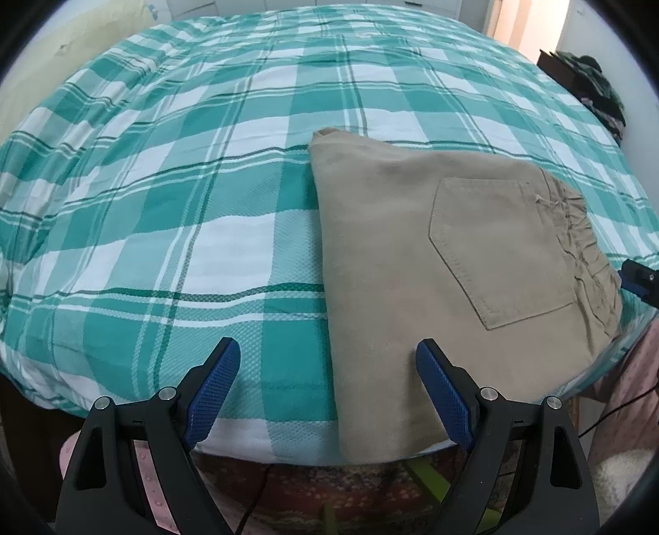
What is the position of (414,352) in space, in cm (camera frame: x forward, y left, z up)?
(12.5, -4.7, -4.3)

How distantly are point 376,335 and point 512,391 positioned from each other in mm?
99

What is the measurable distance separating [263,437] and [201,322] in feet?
0.314

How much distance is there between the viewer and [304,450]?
14.3 cm

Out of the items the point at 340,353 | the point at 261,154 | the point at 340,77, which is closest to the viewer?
the point at 340,353

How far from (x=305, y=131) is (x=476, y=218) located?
0.726 ft

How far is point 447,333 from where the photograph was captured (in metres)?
0.134

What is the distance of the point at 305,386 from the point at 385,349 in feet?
0.193

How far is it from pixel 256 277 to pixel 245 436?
12.0cm

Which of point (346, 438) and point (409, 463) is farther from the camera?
point (409, 463)

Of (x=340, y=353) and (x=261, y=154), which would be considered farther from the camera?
(x=261, y=154)

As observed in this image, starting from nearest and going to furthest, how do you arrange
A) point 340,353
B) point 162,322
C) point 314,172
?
point 340,353, point 162,322, point 314,172

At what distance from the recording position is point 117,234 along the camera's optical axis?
0.222 meters

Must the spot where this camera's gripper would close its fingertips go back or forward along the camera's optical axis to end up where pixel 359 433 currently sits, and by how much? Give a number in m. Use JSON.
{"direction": "back", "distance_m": 0.022}

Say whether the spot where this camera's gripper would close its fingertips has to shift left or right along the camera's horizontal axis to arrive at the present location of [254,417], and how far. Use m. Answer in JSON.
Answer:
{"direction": "left", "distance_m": 0.047}

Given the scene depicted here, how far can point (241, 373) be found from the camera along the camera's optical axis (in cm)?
15.3

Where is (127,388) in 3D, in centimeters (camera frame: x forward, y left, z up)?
(13.5, 15.3, -9.0)

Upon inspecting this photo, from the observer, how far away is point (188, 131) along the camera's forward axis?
297 millimetres

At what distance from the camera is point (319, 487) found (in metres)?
0.458

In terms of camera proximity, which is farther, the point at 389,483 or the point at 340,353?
the point at 389,483

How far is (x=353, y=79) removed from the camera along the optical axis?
331mm

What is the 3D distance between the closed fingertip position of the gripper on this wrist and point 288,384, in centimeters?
4.8

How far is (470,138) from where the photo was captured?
26.3 centimetres

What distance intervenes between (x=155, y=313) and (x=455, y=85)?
0.565m

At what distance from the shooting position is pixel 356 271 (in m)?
0.150

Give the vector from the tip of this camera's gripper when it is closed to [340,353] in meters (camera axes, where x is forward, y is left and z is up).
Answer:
(0.004, -0.008, -0.010)

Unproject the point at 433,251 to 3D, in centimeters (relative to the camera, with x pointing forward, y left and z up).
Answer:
(15.9, -7.2, 1.4)
